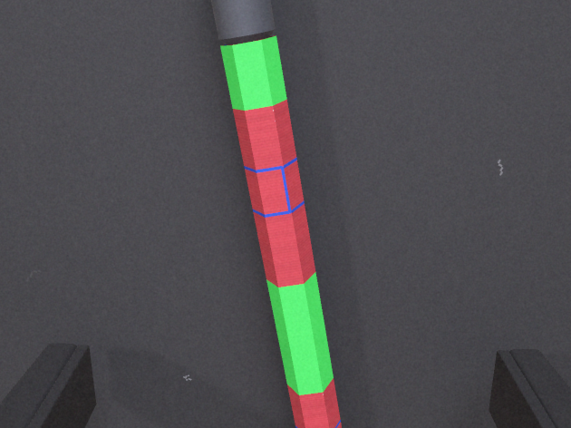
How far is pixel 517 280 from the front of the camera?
0.354ft

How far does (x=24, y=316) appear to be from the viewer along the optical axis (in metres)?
0.111

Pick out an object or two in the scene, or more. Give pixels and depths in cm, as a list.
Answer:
- pencil (275, 194): 9.4 cm

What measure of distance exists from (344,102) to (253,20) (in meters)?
0.021

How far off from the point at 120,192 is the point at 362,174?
4.2 centimetres

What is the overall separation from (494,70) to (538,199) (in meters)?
0.024

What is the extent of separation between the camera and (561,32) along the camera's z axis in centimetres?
9.3

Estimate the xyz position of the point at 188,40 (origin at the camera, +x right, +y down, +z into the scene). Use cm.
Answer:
(-1.6, -2.8, 9.4)

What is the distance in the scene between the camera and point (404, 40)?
94 millimetres

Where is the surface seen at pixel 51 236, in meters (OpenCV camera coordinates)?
(-0.042, 0.004, 0.105)

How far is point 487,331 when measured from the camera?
11.2cm

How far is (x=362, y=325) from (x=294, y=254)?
2.4 cm

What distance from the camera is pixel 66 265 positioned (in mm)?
107

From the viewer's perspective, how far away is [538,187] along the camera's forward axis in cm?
10.2

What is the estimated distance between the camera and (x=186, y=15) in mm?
92
